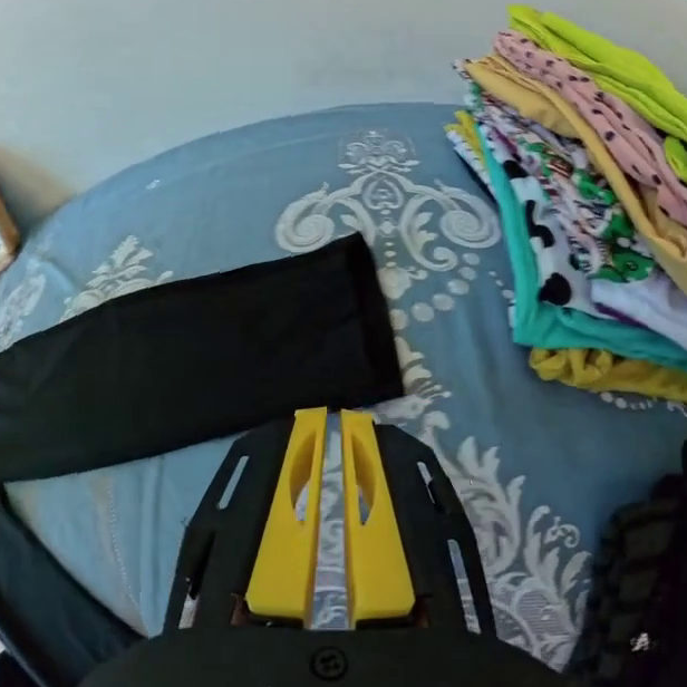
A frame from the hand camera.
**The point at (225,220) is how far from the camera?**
35.1 cm.

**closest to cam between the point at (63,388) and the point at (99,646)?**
The point at (99,646).

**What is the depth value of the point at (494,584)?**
14.7 cm.

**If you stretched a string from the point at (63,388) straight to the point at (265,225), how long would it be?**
30.0 cm.

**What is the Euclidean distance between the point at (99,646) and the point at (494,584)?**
35.4 cm.

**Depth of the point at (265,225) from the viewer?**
33.2 cm.

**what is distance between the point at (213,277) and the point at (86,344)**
18.3 cm.

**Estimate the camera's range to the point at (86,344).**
30.4 cm.

